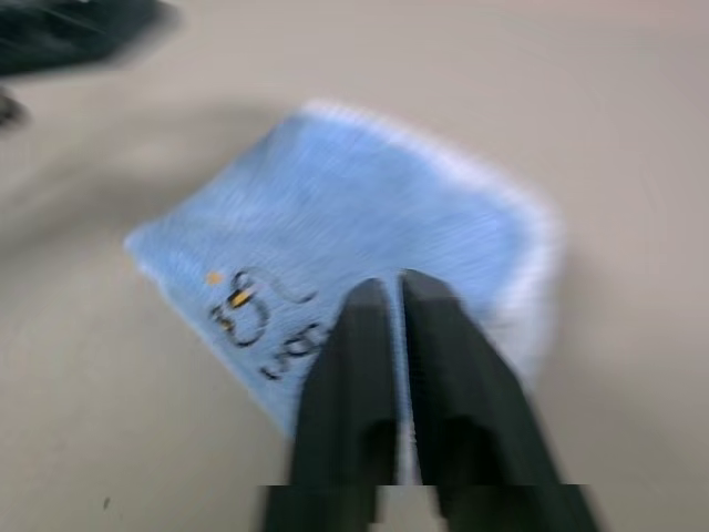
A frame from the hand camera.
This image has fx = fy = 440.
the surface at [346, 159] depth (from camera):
17 centimetres
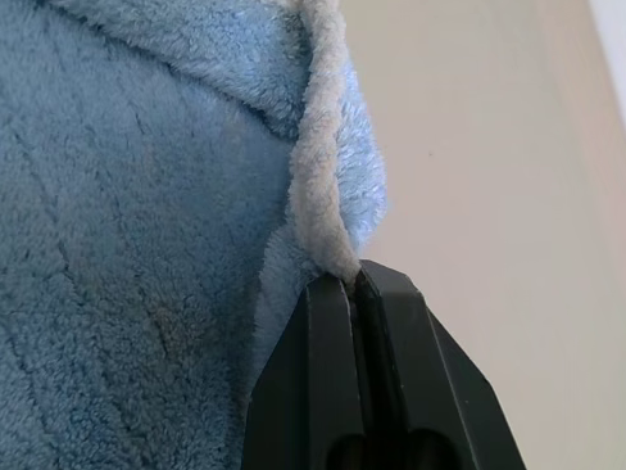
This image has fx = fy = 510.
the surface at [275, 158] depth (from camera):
11 centimetres
